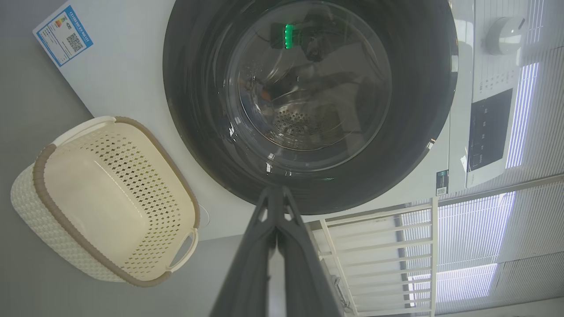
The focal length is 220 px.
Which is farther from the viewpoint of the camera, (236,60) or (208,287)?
(208,287)

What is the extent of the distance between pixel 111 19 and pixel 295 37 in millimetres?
321

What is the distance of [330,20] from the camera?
341 millimetres

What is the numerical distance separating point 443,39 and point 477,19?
0.087 meters

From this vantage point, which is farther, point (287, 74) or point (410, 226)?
point (410, 226)

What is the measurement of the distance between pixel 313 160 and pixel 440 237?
80.23 inches

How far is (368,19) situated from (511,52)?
0.244 meters

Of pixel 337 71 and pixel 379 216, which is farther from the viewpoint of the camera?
pixel 379 216

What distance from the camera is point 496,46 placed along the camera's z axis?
1.066 feet

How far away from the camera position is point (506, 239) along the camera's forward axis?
5.945ft

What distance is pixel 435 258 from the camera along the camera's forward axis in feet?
6.165

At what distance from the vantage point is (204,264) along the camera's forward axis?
2.306 ft

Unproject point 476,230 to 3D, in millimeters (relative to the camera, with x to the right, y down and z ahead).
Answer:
(1679, 532, 1801)

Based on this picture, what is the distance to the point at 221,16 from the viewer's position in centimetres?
31.9

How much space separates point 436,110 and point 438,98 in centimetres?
1.9

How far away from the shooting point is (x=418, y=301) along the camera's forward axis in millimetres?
2290

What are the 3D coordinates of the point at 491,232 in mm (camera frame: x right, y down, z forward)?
(1813, 549, 1790)

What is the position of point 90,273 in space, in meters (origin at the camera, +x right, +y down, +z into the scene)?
(-0.331, 0.179, 0.350)

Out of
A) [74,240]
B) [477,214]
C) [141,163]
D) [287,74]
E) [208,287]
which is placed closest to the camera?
[74,240]

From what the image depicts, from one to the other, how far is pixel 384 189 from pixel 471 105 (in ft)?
0.713

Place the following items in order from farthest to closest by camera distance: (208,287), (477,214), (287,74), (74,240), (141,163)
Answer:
(477,214), (208,287), (141,163), (287,74), (74,240)

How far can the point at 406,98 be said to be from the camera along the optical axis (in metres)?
0.358

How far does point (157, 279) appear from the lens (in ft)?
1.234
